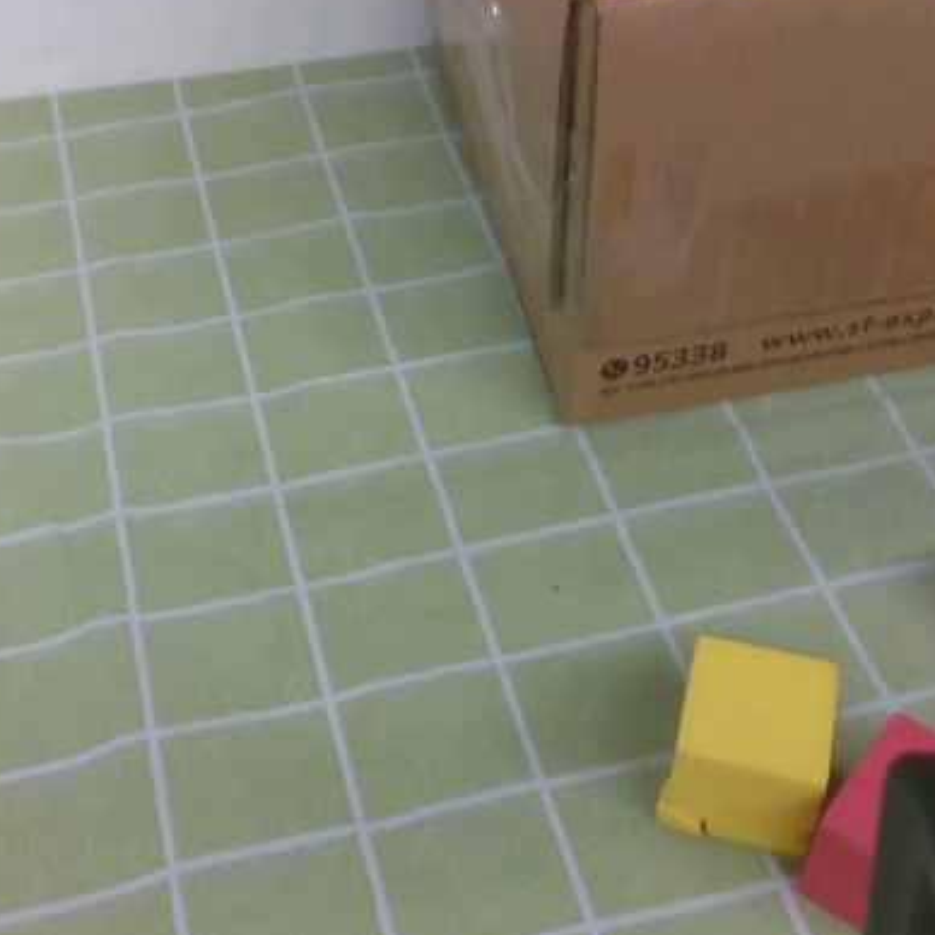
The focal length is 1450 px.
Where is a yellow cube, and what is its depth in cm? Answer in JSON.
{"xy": [757, 716], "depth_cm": 36.8}
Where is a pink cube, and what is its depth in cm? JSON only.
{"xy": [839, 861], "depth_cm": 35.3}
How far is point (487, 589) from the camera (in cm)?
44.3
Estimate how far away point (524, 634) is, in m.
0.432
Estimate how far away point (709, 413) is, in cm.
49.0
